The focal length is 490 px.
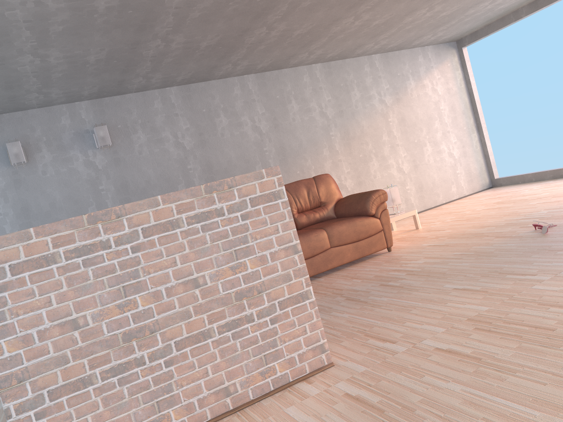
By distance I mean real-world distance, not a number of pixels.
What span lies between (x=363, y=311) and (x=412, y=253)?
1.61 m

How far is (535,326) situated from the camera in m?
2.29

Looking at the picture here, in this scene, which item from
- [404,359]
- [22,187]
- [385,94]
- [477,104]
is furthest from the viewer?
[477,104]

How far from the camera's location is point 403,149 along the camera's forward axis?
7.36 m

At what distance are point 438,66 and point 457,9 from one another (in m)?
1.81

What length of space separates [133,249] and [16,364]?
62 centimetres

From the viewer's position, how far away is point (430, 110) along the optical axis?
7625 mm

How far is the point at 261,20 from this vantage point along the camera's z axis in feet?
14.7

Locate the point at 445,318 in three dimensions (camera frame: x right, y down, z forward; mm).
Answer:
(910, 601, 2713)

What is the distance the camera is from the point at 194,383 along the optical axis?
2189mm

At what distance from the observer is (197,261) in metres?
2.23

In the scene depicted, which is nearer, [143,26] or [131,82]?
[143,26]

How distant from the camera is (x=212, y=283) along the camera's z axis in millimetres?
2252

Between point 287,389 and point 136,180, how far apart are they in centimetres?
396

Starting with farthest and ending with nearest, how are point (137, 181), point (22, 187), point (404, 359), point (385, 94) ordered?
point (385, 94) > point (137, 181) > point (22, 187) > point (404, 359)

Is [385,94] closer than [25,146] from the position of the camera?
No

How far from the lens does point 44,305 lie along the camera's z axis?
1961mm

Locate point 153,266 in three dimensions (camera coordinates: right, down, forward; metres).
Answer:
(-0.56, 0.25, 2.15)

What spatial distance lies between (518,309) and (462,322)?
295 mm

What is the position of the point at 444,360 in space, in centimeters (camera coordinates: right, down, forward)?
(74, 67, 220)

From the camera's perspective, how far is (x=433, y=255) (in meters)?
4.34

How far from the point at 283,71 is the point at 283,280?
15.6 feet

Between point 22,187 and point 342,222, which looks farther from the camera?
point 22,187
